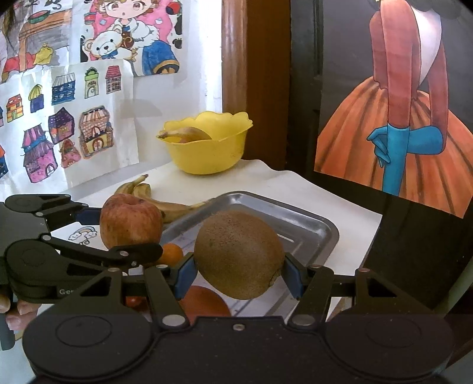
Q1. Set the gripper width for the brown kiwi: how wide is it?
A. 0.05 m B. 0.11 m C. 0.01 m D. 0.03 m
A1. A. 0.05 m

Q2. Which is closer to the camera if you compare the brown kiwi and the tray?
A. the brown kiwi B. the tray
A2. A. the brown kiwi

